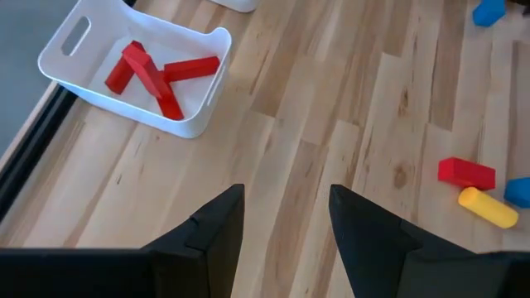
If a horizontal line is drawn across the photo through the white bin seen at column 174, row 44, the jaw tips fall below it.
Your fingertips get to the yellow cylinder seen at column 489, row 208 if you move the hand 0.285 m right, 0.136 m down and 0.211 m forward.
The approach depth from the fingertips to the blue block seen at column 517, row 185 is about 0.236 m.
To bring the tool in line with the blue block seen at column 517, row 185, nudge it right.
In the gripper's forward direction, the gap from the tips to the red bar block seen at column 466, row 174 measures 0.233 m.
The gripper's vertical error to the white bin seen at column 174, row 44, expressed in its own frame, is 0.070 m up.
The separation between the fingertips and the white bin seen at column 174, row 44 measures 0.366 m.
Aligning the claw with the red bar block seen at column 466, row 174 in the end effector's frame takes 0.261 m right and 0.097 m down.
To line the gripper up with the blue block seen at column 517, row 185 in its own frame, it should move 0.339 m right and 0.116 m down.
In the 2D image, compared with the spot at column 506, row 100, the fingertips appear lower.
